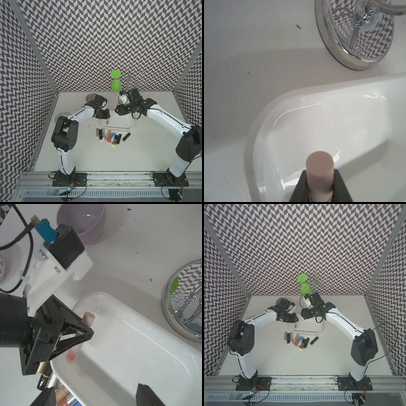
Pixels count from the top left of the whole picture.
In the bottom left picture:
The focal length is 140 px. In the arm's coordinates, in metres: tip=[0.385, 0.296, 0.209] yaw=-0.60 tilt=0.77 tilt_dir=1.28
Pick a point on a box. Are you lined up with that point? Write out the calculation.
Box: at (146, 354)
Where the gripper would land if it went straight down: (117, 366)
Gap right in the image: about 0.054 m
Gap up in the image: about 0.022 m
Image right, in the arm's axes = (cos(yaw), sin(yaw)) = (cos(-0.60), sin(-0.60)) = (0.825, -0.565)
Image up, in the arm's axes = (-sin(yaw), cos(yaw)) = (0.565, 0.825)
Move = gap right * image right + gap up * image up = 0.054 * (0.825, -0.565) + 0.022 * (0.565, 0.825) = (0.057, -0.012) m
Target = tip + move = (0.385, 0.296) + (0.057, -0.012) = (0.442, 0.284) m
Length of the move = sqrt(0.057^2 + (-0.012)^2) = 0.058 m
Lined up (within 0.02 m)? 0.058 >= 0.02, so no
